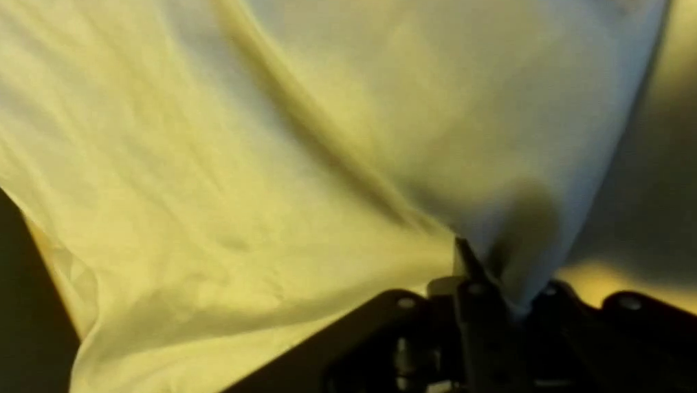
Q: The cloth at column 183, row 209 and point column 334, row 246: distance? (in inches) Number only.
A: 3.0
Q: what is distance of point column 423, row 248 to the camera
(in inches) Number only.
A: 6.5
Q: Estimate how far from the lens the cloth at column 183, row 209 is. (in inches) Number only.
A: 8.7
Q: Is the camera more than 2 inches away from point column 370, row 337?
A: yes
